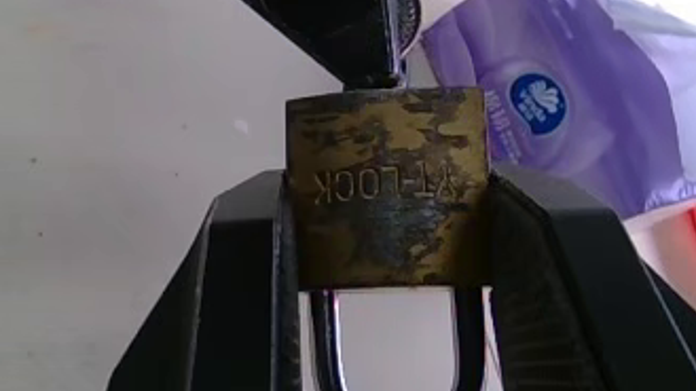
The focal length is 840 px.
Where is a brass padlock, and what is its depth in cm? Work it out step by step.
Location: (390, 168)
Endpoints: (386, 91), (389, 286)
Span in pixels = sqrt((389 - 386)**2 + (286 - 91)**2) = 195 px
Real span ~ 2.3 cm
Distance from the camera = focal length * real span / span in pixels = 840 * 2.3 / 195 = 9.9 cm
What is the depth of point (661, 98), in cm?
29.3
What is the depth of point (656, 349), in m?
0.064
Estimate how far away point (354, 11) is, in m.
0.113
